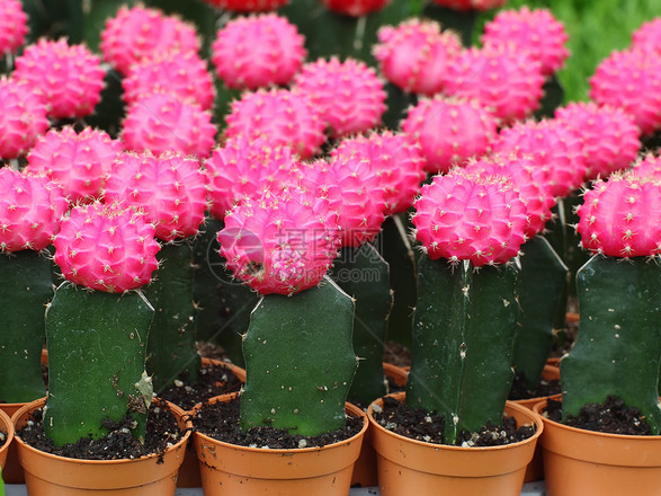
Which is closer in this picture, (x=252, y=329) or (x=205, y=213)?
(x=252, y=329)

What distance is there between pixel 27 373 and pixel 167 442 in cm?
37

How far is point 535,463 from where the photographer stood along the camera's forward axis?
223 centimetres

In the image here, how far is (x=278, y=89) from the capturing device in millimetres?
2731

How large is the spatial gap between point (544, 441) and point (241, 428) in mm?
621

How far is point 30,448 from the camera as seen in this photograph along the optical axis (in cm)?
182

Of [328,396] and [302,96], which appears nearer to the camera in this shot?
[328,396]

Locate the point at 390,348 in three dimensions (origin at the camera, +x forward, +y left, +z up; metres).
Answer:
(2.52, -0.14, -0.24)

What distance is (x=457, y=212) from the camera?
1.87 m

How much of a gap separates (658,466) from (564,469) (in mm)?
176

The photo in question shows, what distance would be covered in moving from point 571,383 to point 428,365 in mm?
290

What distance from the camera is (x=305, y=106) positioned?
2328 mm

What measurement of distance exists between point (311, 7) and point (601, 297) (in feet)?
5.97

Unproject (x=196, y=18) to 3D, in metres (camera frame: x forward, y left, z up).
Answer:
(3.62, 0.47, 0.80)

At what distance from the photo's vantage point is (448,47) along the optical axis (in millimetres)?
2688

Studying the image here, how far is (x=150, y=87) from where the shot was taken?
8.08 ft

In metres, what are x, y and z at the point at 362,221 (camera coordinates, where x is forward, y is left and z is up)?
(1.99, -0.06, 0.05)

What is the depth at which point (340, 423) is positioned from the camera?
76.0 inches

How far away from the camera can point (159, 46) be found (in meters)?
2.72

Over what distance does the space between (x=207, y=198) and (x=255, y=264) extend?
0.34 m

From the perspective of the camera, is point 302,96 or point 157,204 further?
point 302,96
